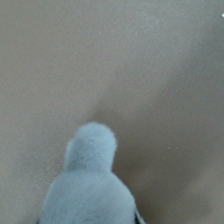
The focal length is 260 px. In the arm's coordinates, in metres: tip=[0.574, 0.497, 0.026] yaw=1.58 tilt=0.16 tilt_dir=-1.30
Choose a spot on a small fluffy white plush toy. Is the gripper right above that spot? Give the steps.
Small fluffy white plush toy: pixel (87, 209)
Spot straight below the gripper: (97, 199)
Error right in the image: about 0.007 m (measured parallel to the ground, though from here the point appears left of the landing spot)
Error up in the image: about 0.027 m (measured parallel to the ground, though from here the point appears below the landing spot)
Image right, in the arm's axes = (cos(yaw), sin(yaw)) = (cos(1.58), sin(1.58)) = (-0.009, 1.000)
Image up, in the arm's axes = (-sin(yaw), cos(yaw)) = (-1.000, -0.009)
Move = error right * image right + error up * image up = 0.007 * (-0.009, 1.000) + 0.027 * (-1.000, -0.009) = (-0.027, 0.007) m
New position = tip + move = (0.574, 0.497) + (-0.027, 0.007) = (0.547, 0.504) m
Distance to move = sqrt((-0.027)^2 + 0.007^2) = 0.028 m
Lined up (within 0.02 m)? 0.028 >= 0.02, so no
